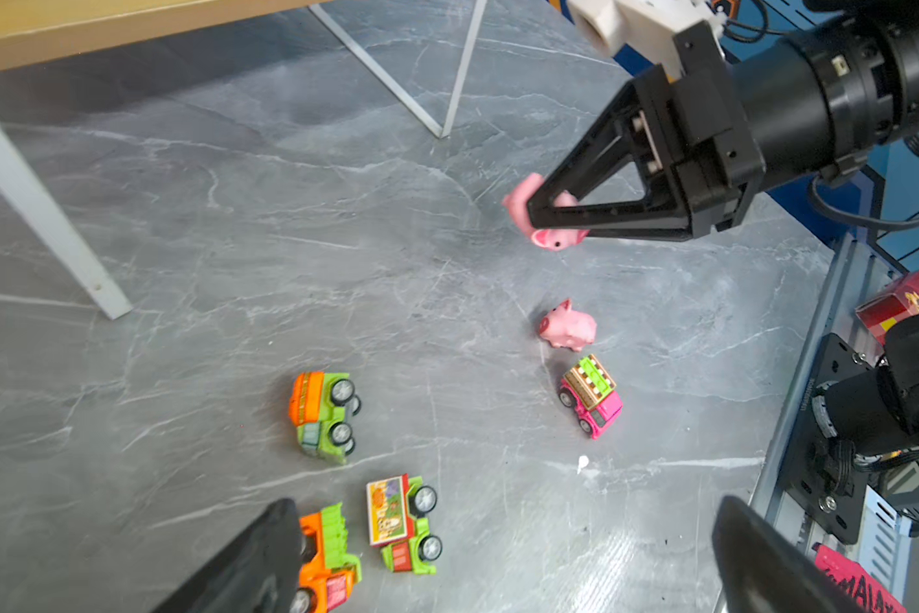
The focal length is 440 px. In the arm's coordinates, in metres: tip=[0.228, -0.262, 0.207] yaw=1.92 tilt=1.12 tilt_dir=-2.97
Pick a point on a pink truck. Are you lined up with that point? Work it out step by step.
Pink truck: at (587, 385)
Where the gripper would land if it went straight down: (401, 569)
Error right in the image ≈ 0.115 m
Error up in the image ≈ 0.105 m
Image right, in the arm's axes = (cos(yaw), sin(yaw)) = (cos(1.92), sin(1.92)) = (-0.342, 0.940)
Image up, in the arm's axes = (-sin(yaw), cos(yaw)) = (-0.940, -0.342)
Move = error right × image right + error up × image up = 0.115 × (-0.342, 0.940) + 0.105 × (-0.940, -0.342) = (-0.138, 0.072) m
New position = tip + move = (0.228, -0.262) + (-0.138, 0.072) = (0.090, -0.190) m
Distance to move = √((-0.138)² + 0.072²) = 0.156 m
Lined up (within 0.02 m)? 0.156 ≥ 0.02, so no
